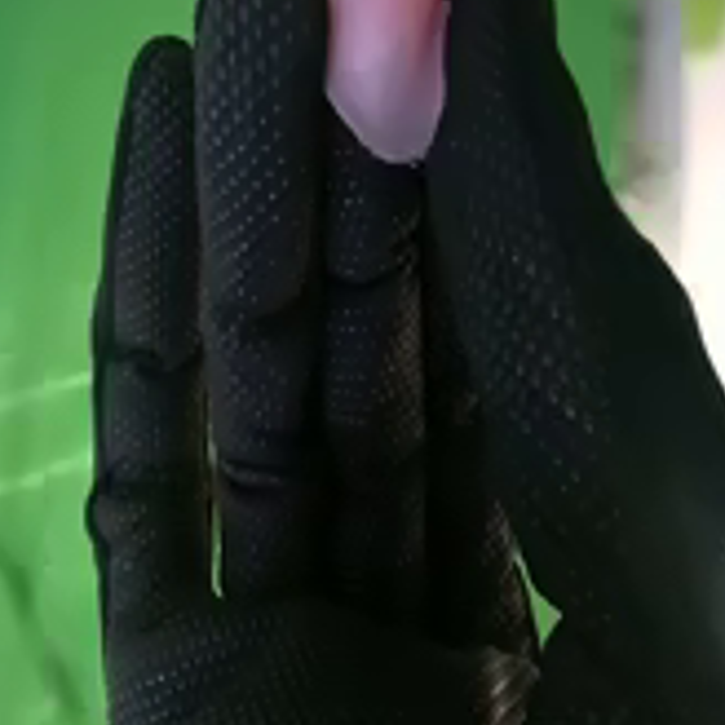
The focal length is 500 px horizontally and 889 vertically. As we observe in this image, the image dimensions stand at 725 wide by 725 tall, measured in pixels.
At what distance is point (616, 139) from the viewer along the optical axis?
140.8 cm

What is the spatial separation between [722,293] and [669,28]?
93.0 centimetres

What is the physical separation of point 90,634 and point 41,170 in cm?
62.3

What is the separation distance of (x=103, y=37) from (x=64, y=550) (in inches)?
26.13

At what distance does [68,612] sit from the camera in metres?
1.15

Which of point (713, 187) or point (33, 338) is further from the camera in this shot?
point (713, 187)

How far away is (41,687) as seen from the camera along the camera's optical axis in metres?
1.14

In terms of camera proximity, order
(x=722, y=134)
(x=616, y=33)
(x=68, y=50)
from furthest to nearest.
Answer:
(x=722, y=134)
(x=616, y=33)
(x=68, y=50)

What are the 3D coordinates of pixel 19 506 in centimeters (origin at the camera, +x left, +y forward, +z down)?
(77.4, 107.9, 18.3)

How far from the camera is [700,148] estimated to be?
280.8 centimetres

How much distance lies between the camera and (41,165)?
102.2cm

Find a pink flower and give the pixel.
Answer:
(386, 46)

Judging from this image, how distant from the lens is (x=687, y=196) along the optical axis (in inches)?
111.92

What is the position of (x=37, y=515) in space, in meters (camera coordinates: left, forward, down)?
(0.744, 1.097, 0.197)

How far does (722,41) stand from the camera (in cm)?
277.5

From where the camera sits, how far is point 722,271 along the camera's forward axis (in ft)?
9.76

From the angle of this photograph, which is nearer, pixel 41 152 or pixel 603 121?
pixel 41 152

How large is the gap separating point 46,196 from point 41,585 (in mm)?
505
